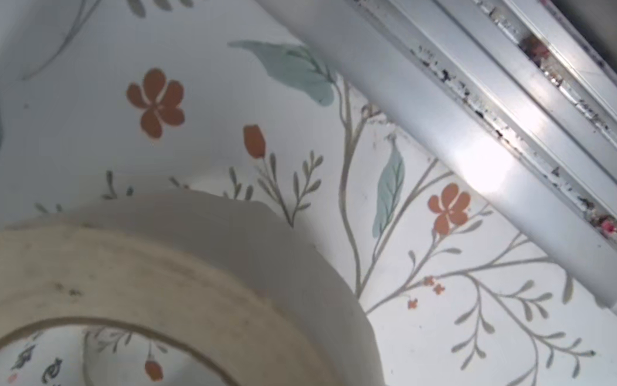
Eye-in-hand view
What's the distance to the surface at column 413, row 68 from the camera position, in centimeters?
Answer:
14.6
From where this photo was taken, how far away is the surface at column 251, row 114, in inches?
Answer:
5.0
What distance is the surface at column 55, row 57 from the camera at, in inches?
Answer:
4.9
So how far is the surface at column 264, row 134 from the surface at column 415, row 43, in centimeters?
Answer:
6.7
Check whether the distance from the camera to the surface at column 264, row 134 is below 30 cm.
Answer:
yes
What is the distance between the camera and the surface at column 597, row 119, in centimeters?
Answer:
18.0
